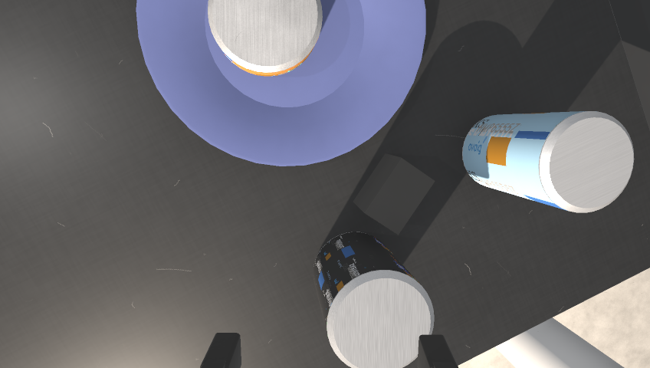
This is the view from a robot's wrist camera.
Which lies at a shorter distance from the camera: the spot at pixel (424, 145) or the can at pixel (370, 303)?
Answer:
The closer one is the can at pixel (370, 303).
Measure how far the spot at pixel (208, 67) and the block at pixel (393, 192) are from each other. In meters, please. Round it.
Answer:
About 0.18 meters.
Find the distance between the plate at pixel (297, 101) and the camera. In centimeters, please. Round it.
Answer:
The depth is 36 centimeters.
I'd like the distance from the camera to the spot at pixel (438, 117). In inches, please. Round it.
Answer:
15 inches, roughly.
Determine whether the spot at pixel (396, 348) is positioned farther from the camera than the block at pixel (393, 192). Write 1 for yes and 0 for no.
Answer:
0
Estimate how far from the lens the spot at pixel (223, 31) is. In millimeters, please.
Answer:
314 millimeters, roughly.
